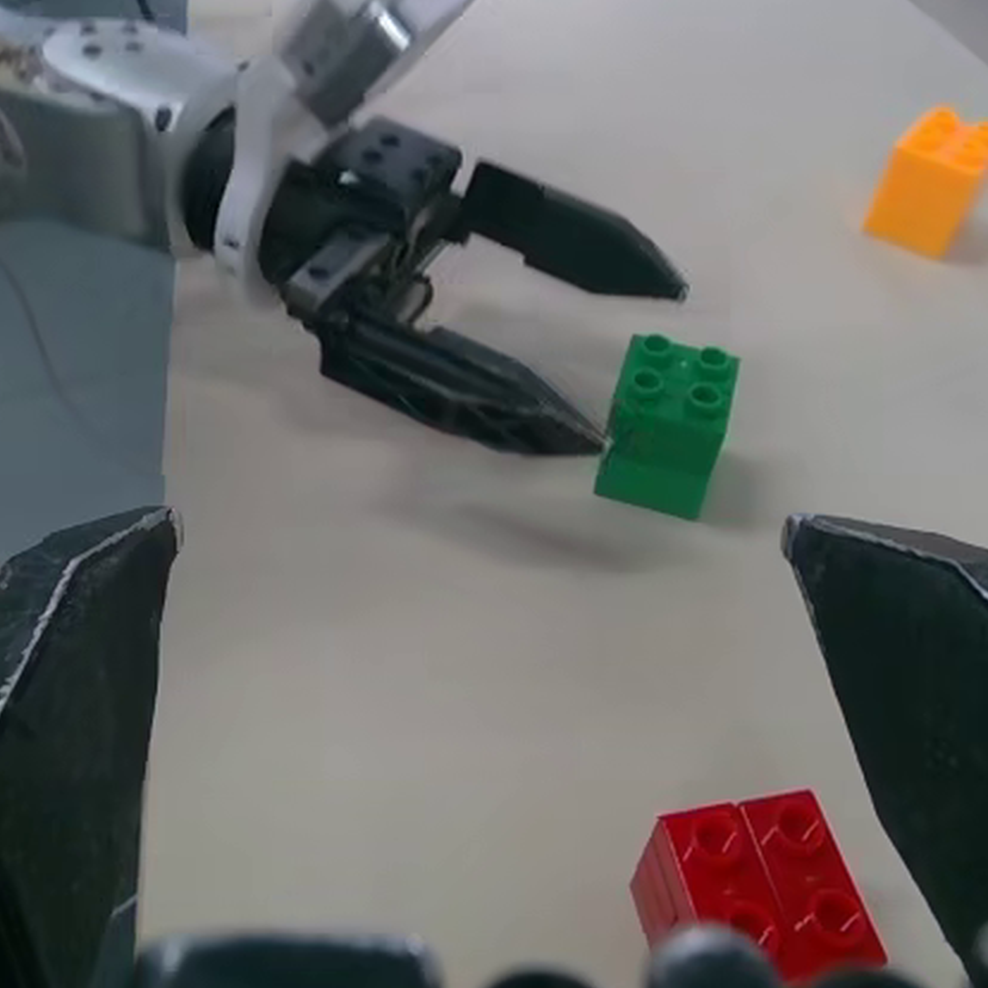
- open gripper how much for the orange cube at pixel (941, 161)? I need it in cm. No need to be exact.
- 3 cm
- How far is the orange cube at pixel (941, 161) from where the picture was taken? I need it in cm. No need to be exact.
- 33 cm
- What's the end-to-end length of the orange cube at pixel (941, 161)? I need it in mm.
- 49 mm
